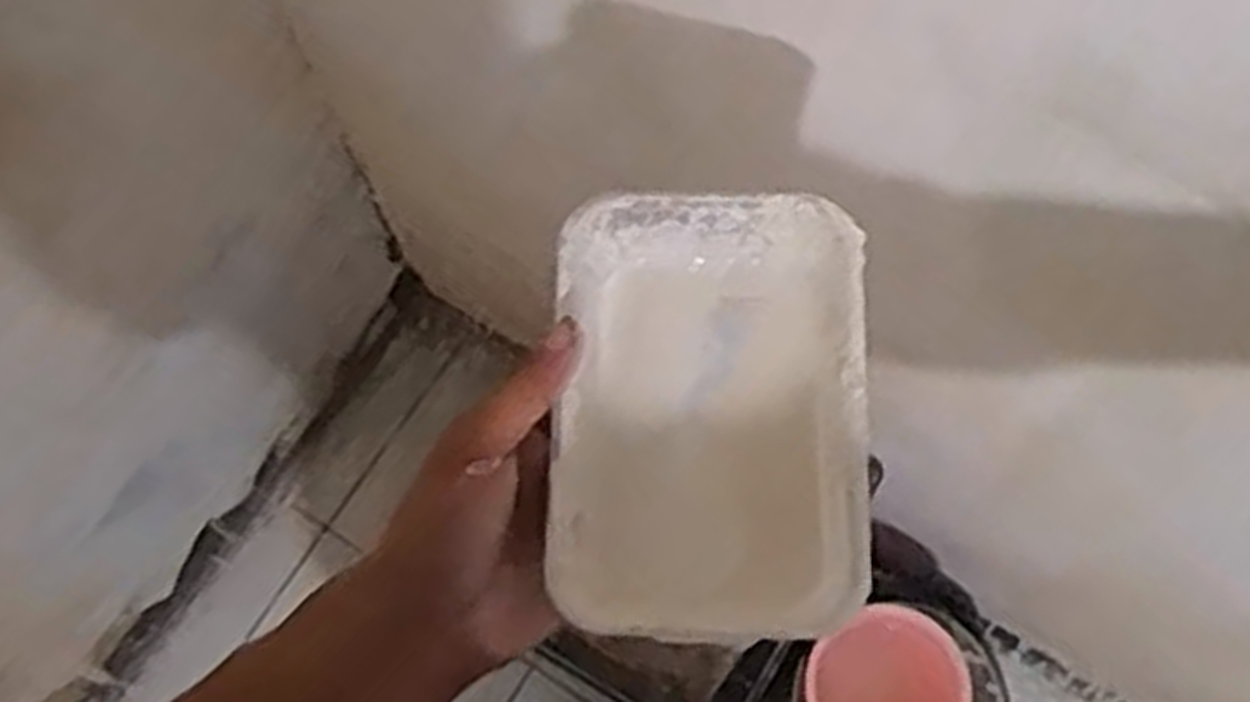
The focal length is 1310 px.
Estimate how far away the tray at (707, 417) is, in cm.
50.8
